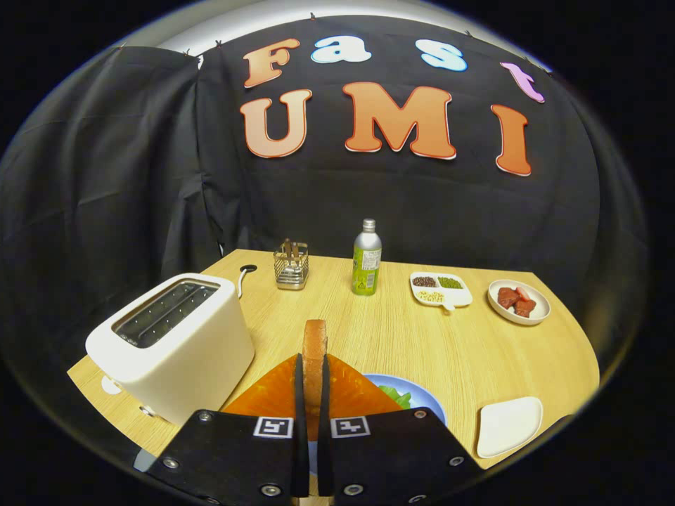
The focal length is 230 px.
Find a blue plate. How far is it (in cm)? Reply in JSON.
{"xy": [428, 402], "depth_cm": 22.1}
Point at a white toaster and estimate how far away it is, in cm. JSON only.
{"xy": [174, 346], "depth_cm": 17.4}
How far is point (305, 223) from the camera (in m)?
0.903
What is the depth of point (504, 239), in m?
0.621
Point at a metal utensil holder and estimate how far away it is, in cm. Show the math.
Pixel: (291, 266)
Endpoints: (274, 264), (309, 264)
Apparent span = 309 − 274 = 35 px
True span ≈ 9.1 cm
Depth = focal length × true span / apparent span = 230 × 9.1 / 35 = 59.8 cm
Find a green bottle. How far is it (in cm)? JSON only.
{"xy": [366, 256], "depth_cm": 51.3}
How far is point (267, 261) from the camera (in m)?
0.775
